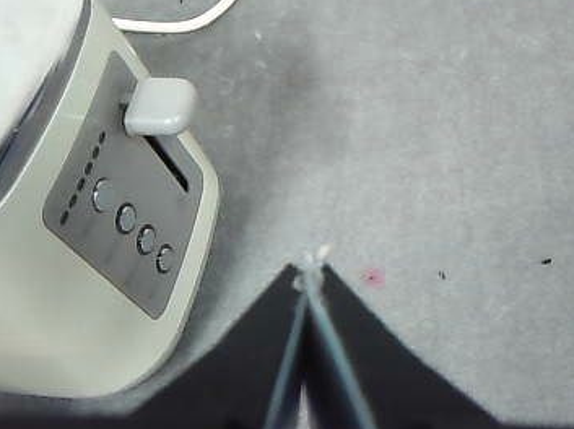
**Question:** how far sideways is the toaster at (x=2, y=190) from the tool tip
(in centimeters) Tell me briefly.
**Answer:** From here, 10.9 cm left.

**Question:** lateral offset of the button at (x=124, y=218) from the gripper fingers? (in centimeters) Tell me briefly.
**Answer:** Around 8.4 cm left.

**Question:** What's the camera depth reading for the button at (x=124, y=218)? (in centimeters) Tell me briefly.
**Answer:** About 31.5 cm.

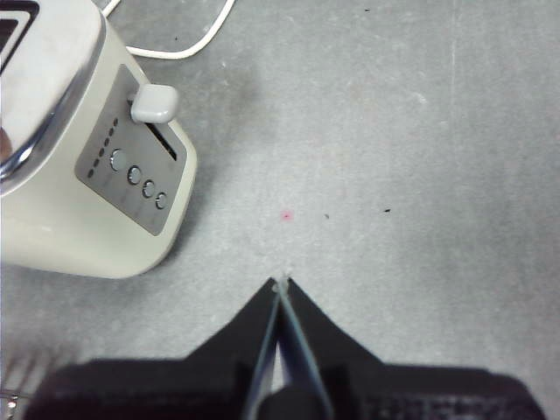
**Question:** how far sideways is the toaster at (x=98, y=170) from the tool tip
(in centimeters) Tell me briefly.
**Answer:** From here, 11.4 cm left.

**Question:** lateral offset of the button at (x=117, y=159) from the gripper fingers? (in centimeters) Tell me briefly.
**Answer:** Around 10.8 cm left.

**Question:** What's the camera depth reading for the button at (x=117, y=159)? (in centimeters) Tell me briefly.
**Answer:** About 25.4 cm.

